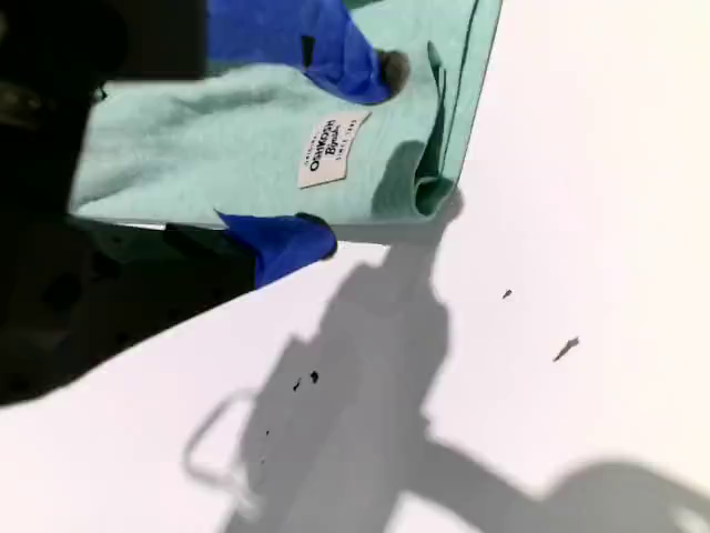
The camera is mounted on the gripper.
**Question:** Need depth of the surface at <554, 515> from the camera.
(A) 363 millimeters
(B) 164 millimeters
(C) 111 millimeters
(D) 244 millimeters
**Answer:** (C) 111 millimeters

